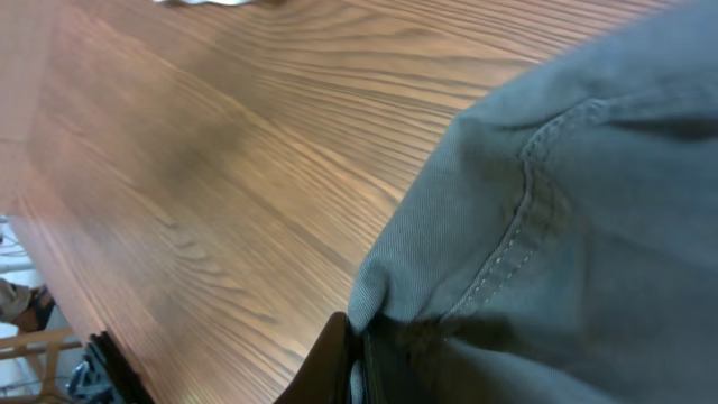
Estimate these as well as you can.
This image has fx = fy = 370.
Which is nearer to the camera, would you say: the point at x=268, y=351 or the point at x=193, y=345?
the point at x=268, y=351
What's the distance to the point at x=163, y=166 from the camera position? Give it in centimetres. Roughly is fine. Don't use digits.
forty-four centimetres
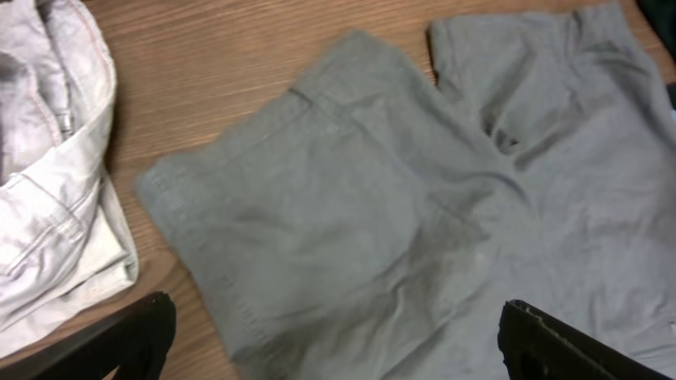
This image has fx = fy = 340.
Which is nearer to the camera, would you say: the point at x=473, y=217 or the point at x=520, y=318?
the point at x=520, y=318
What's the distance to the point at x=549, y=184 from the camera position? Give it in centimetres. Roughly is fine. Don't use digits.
thirty-eight centimetres
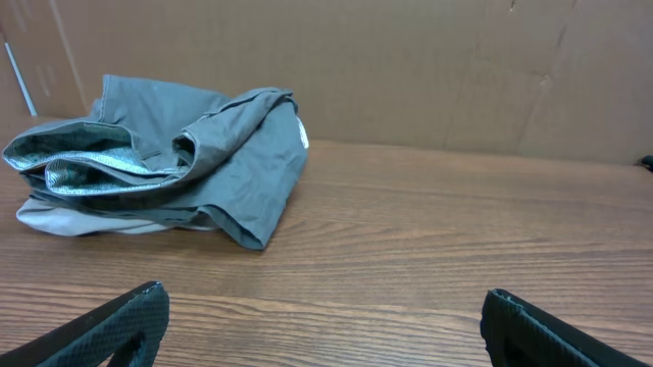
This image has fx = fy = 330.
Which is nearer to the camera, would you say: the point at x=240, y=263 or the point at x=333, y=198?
the point at x=240, y=263
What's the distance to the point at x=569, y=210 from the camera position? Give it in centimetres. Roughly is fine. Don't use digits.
forty-seven centimetres
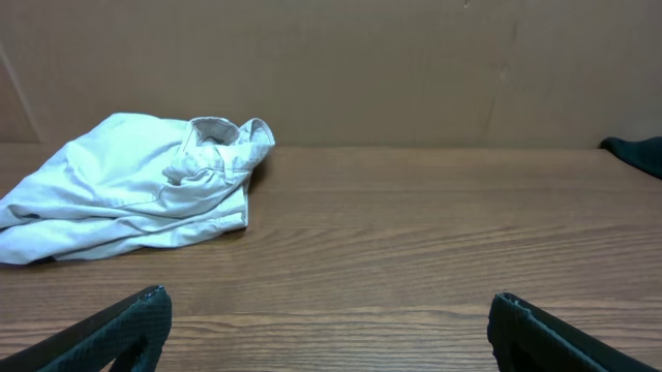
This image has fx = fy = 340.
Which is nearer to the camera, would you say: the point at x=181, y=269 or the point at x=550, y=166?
the point at x=181, y=269
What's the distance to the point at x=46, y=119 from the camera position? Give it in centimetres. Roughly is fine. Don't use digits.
fifty-six centimetres
